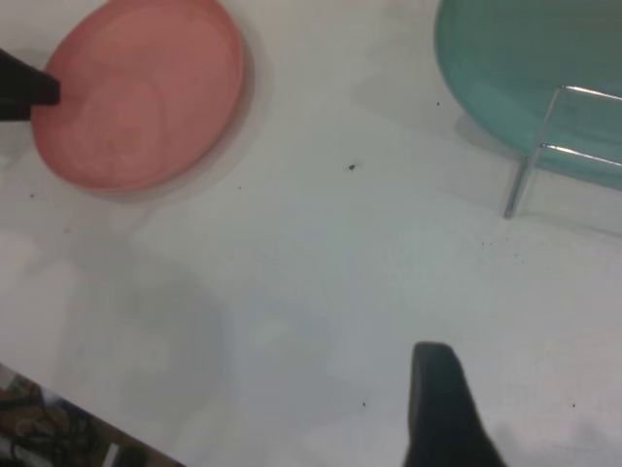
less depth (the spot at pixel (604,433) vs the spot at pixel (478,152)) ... The spot at pixel (604,433).
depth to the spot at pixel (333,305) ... 40.9 cm.
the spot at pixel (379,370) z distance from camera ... 38.5 cm.
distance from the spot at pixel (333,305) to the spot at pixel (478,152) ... 14.7 cm.
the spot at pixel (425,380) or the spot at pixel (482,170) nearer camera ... The spot at pixel (425,380).
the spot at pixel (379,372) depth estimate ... 38.5 cm.
